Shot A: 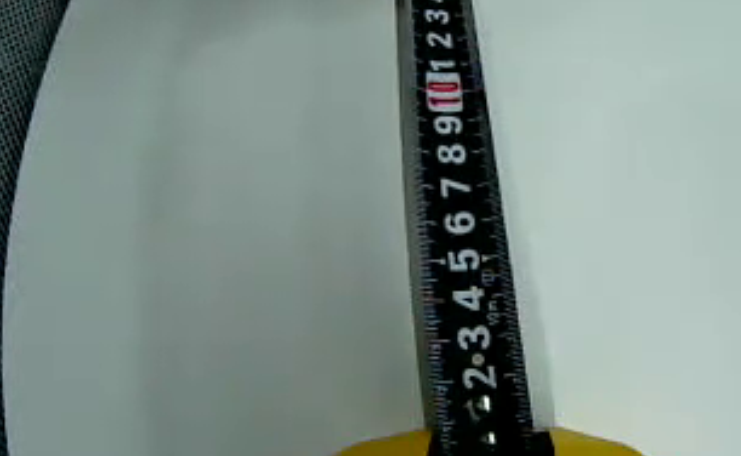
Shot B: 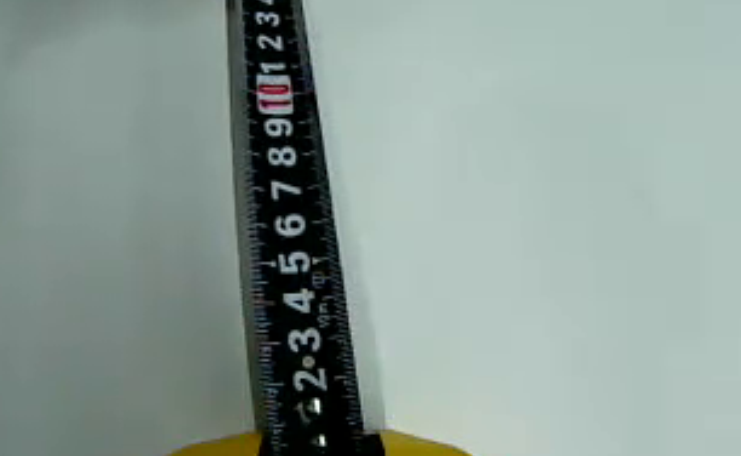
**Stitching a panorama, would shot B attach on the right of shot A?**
yes

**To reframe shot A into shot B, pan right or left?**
right

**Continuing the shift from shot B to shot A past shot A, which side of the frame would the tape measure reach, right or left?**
right

